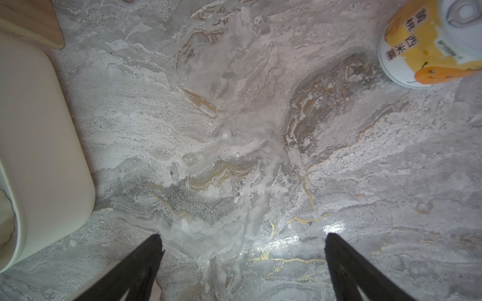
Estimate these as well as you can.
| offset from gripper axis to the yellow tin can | Right 125 mm / up 99 mm |
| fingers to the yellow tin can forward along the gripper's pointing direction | 69 mm |
